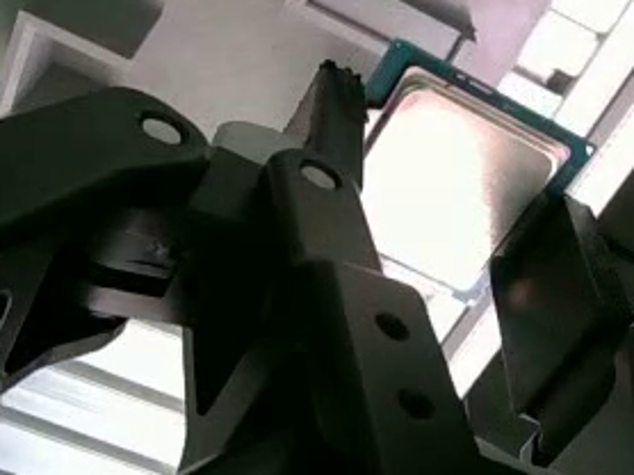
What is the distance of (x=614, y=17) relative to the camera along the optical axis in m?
0.288

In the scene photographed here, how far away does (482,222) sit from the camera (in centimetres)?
15.8

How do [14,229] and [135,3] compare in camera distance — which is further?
[135,3]

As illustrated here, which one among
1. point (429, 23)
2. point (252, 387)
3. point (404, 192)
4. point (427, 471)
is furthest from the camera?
point (429, 23)

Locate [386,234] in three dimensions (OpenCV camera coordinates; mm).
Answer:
(12, -1, 154)

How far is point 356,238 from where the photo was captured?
106 millimetres

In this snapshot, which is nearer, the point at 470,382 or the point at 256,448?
the point at 256,448

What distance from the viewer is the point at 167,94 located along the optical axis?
1.012 feet

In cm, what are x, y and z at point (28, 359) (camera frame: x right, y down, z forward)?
(-3.3, 1.4, 10.5)

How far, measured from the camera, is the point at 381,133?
0.480 feet

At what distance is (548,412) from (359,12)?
17.8 centimetres

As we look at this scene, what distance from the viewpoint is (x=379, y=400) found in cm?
8.0

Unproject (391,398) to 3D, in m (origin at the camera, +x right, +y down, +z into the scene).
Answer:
(0.007, 0.014, 0.081)

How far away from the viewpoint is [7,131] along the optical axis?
10.0 centimetres

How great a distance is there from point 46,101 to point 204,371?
0.645ft

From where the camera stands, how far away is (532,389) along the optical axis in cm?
13.4

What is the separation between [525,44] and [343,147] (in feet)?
0.603

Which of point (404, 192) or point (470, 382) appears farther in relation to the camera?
point (470, 382)

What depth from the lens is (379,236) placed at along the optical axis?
0.506 ft

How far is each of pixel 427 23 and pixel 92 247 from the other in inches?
7.58

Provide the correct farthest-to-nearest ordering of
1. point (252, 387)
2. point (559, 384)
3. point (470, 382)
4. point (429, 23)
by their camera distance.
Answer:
point (470, 382) > point (429, 23) > point (559, 384) > point (252, 387)

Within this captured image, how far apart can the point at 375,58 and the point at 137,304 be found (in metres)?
0.198

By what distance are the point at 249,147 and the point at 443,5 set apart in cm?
17.5
